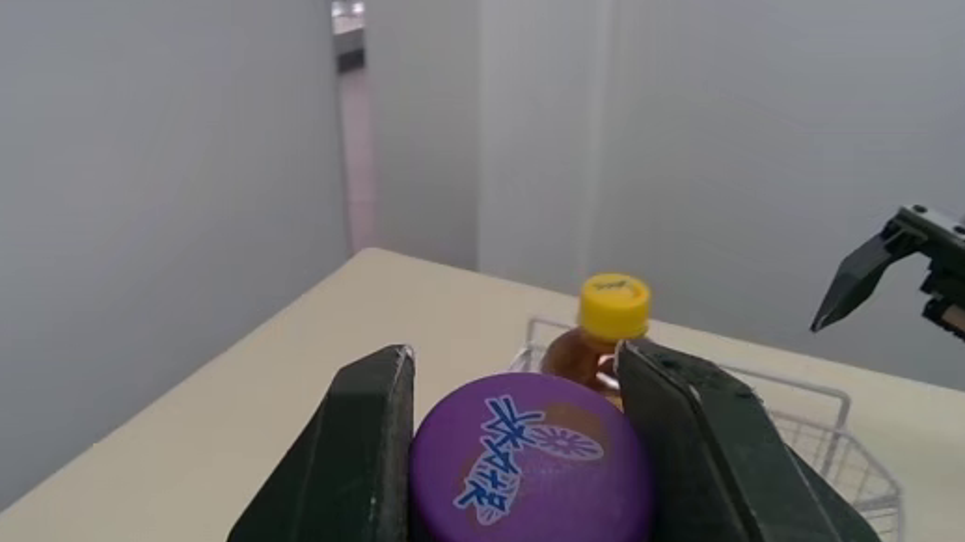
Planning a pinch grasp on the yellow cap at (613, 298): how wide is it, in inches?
1.1 inches
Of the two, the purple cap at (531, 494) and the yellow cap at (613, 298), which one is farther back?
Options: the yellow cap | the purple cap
the yellow cap
